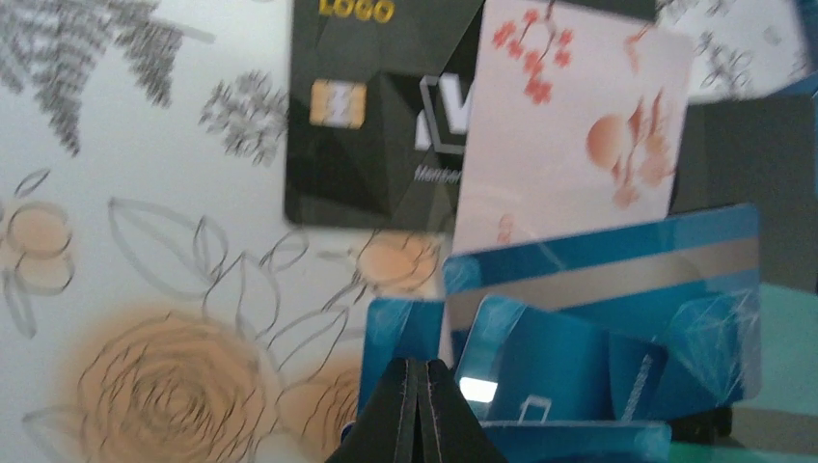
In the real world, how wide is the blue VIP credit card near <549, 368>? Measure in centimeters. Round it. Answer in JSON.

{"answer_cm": 3}

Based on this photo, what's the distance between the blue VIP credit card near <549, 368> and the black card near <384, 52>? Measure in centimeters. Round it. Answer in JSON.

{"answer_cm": 8}

